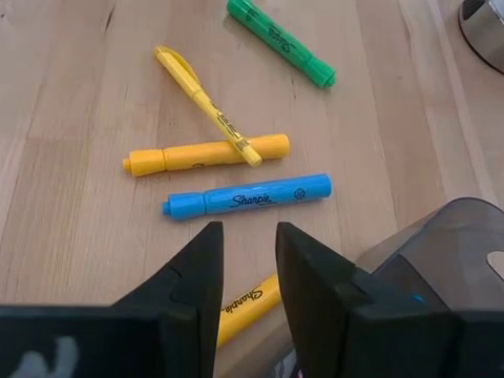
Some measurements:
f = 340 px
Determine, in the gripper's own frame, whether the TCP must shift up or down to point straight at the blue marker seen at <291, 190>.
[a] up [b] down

b

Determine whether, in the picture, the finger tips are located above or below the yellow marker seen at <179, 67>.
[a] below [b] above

a

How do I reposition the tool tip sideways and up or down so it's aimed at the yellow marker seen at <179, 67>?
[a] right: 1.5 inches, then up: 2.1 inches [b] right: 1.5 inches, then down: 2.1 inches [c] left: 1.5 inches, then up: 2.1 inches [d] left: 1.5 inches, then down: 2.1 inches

c

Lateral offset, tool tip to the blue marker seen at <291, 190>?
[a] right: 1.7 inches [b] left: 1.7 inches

a

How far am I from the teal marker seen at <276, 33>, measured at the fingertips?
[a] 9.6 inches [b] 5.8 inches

a

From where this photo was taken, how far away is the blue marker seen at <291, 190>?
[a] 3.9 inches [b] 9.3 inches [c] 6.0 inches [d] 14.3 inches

b

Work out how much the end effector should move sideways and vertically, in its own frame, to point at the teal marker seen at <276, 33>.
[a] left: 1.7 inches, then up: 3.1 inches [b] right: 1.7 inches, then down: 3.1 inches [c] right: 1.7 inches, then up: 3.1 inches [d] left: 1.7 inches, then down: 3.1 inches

c

